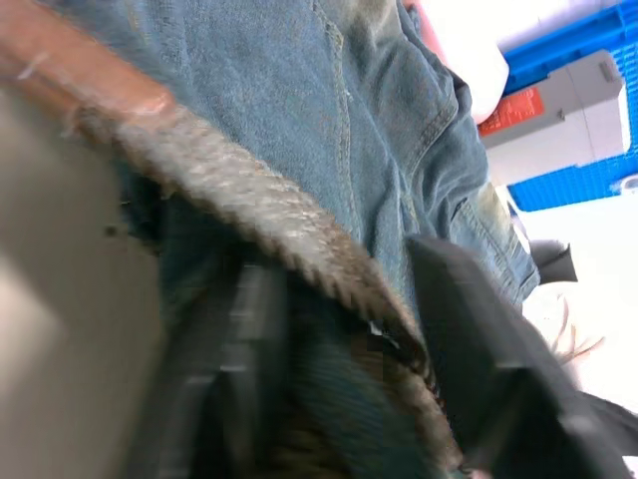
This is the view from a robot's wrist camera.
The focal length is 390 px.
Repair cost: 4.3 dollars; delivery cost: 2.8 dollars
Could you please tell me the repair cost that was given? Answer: The repair cost is 4.3 dollars.
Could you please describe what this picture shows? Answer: A close-up view shows a long, worn brownish strip with a jagged edge lying across blue denim fabric, with blurry dark gripper fingers in front and a pale box with a red label near a bright blue plastic item behind.
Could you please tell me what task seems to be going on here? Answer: The gripper seems to be reaching for or handling the long jagged-edged strip by the denim.
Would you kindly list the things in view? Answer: Denim fabric, jagged-edged strip, dark gripper fingers, pale box with red label, blue plastic item
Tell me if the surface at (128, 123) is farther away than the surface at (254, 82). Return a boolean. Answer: False
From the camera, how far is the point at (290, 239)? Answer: 72mm
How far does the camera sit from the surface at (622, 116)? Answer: 491mm
